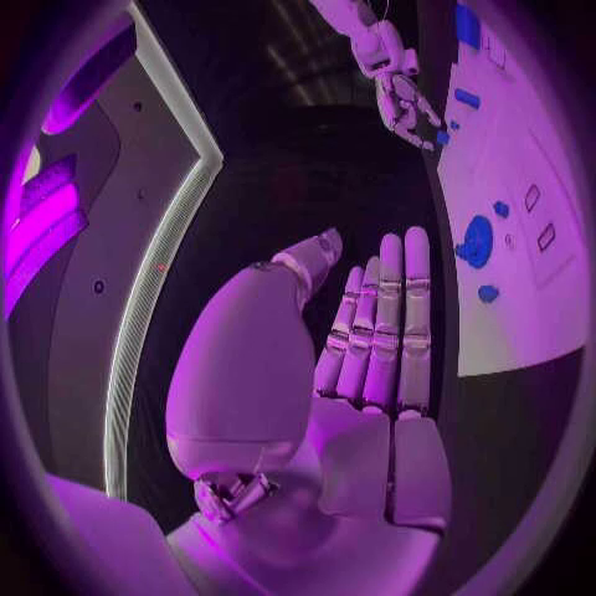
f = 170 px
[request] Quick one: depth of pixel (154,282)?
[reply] 960 mm.
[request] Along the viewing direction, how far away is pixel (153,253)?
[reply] 983 mm.
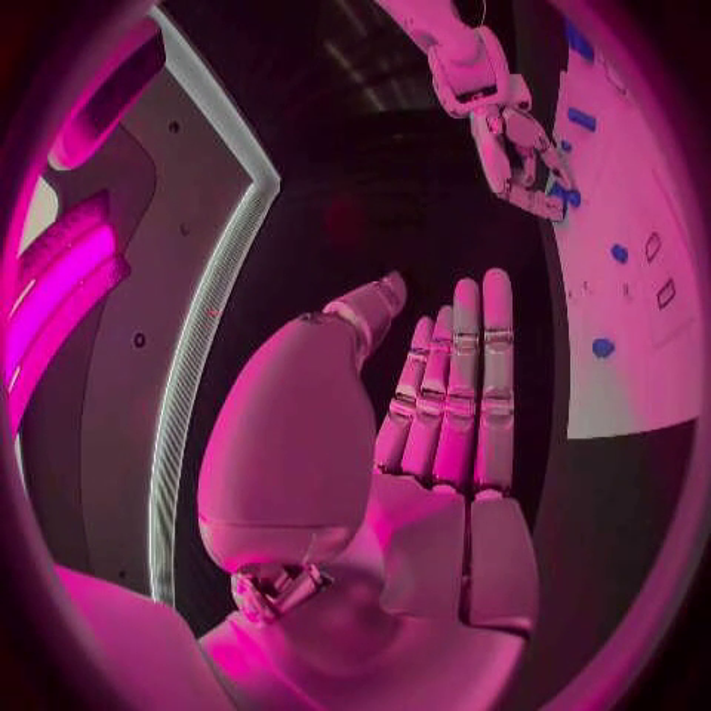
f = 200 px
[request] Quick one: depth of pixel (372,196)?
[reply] 961 mm.
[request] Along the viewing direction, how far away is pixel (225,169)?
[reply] 1153 mm.
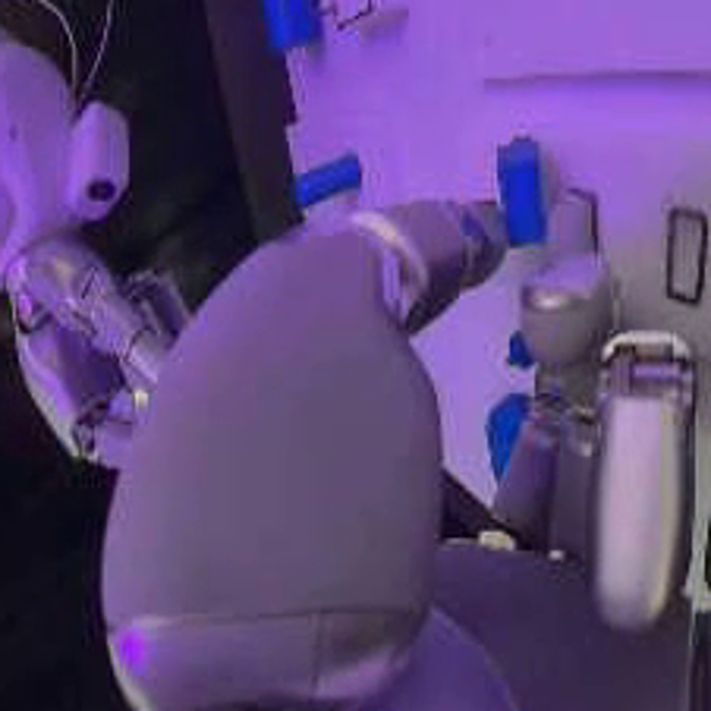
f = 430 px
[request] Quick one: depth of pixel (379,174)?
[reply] 238 mm.
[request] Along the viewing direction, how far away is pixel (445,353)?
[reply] 258 mm.
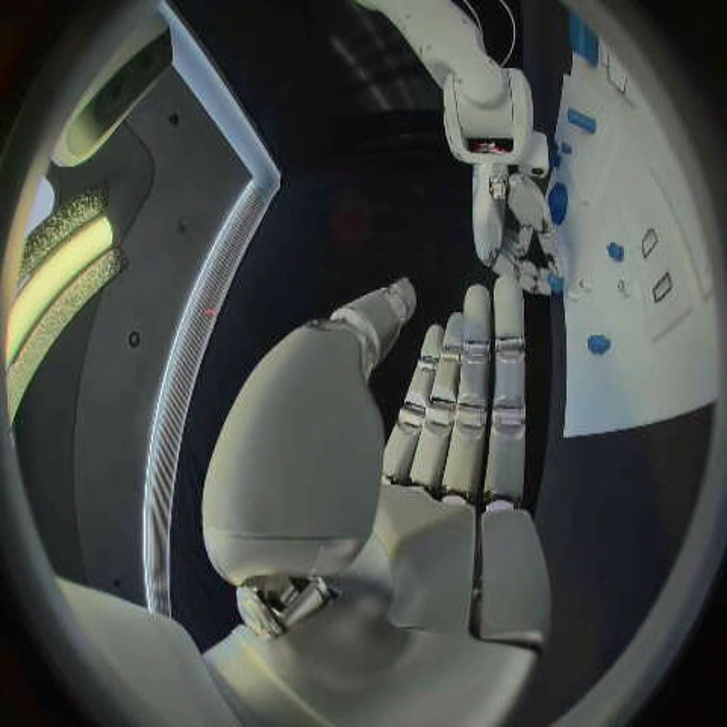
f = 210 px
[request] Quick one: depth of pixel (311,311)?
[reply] 865 mm.
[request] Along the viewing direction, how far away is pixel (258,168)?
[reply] 1337 mm.
